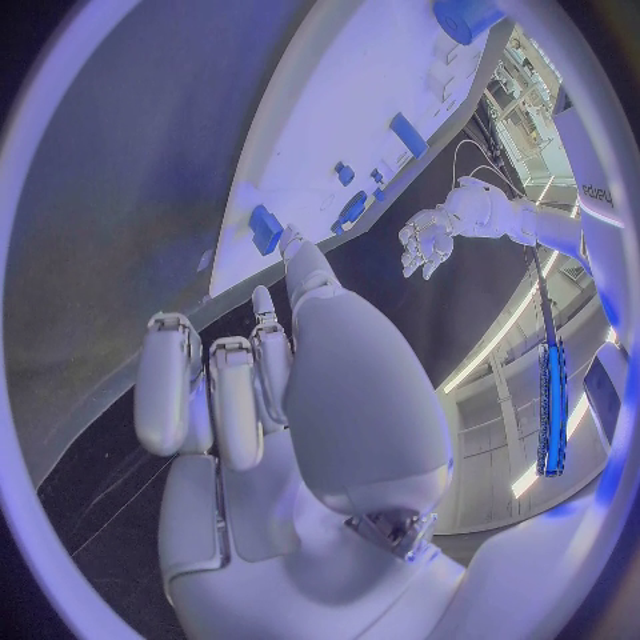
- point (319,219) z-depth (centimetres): 23.8
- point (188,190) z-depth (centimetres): 7.0
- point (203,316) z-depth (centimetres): 19.3
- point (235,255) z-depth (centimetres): 14.5
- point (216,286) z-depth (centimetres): 15.8
